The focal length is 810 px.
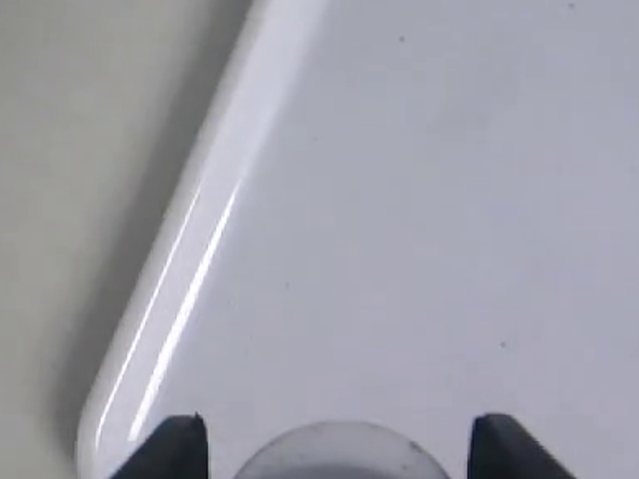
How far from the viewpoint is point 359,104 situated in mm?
243

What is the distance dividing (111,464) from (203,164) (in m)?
0.09

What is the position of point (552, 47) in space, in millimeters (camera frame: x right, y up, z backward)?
(70, 58, -245)

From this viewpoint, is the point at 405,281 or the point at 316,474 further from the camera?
the point at 405,281

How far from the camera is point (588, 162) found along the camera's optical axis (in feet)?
0.80

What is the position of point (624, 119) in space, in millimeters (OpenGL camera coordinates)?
(91, 36, -243)

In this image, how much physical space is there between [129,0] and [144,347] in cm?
10.3

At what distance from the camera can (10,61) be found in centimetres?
24.6

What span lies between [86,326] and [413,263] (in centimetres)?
10.0

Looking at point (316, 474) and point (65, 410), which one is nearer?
point (316, 474)

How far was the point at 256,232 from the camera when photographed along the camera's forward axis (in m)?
0.24

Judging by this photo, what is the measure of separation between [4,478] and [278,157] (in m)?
0.13

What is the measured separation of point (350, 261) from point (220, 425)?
6.3cm

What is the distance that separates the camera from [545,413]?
24.2cm

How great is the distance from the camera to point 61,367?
0.814 feet

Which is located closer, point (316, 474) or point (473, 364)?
point (316, 474)

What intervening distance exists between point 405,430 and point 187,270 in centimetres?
8.0

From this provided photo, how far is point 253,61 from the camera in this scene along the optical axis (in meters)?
0.24

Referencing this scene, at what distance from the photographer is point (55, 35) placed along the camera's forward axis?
0.804 feet

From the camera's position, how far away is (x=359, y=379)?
24.2 centimetres

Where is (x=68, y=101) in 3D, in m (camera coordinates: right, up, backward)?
(-0.075, 0.041, -0.246)
